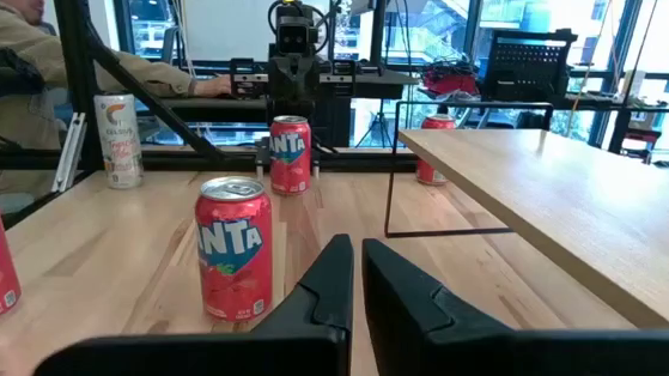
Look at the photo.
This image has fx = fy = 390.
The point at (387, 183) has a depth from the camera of 715 millimeters.
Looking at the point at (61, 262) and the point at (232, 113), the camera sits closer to the point at (61, 262).
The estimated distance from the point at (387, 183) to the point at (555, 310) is 371 millimeters.
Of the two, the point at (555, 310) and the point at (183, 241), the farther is the point at (183, 241).
